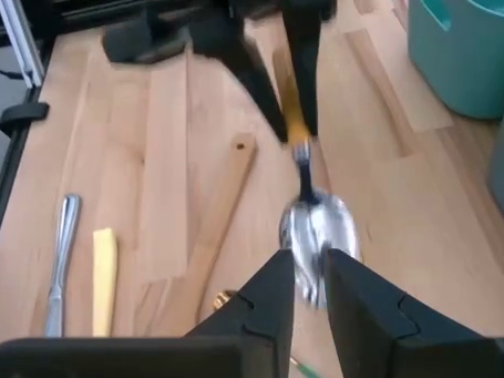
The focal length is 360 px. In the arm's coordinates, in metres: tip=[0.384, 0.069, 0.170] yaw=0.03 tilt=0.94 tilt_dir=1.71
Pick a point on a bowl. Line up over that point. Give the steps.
Bowl: pixel (315, 235)
Where the gripper would land: (329, 360)
Error right in the picture ≈ -0.001 m
Error up in the picture ≈ 0.042 m
Picture right, in the arm's axes = (cos(yaw), sin(yaw)) = (cos(0.03), sin(0.03)) = (1.000, 0.030)
Picture up, in the arm's axes = (-sin(yaw), cos(yaw)) = (-0.030, 1.000)
Move = error right × picture right + error up × picture up = -0.001 × (1.000, 0.030) + 0.042 × (-0.030, 1.000) = (-0.002, 0.042) m
Goal = tip + move = (0.384, 0.069) + (-0.002, 0.042) = (0.382, 0.111) m
Distance to move = √((-0.002)² + 0.042²) = 0.042 m
Lined up to begin with (within 0.02 m)? 0.042 ≥ 0.02, so no
